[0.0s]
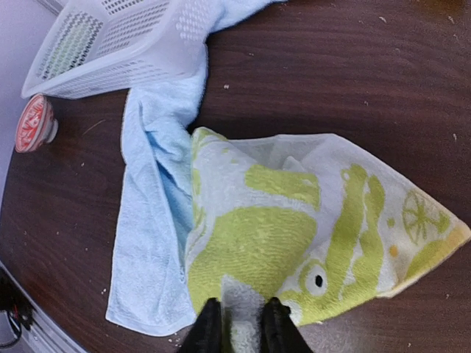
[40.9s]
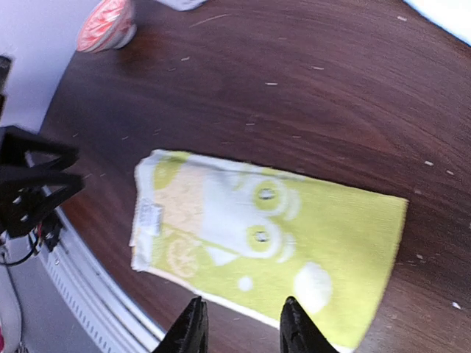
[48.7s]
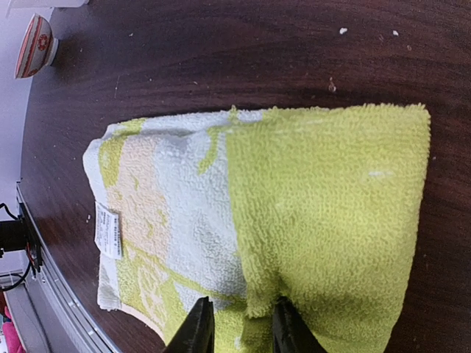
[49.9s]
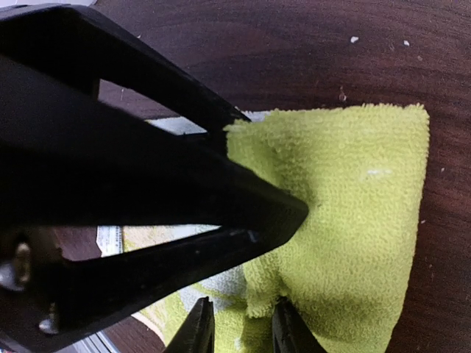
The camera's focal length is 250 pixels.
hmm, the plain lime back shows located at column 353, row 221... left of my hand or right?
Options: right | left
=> right
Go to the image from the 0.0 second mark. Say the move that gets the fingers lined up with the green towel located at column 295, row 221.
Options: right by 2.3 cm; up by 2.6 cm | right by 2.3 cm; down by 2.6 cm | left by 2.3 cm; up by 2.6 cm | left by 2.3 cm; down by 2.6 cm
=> right by 2.3 cm; up by 2.6 cm
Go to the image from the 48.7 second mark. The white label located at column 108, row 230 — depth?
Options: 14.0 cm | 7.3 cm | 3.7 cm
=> 14.0 cm
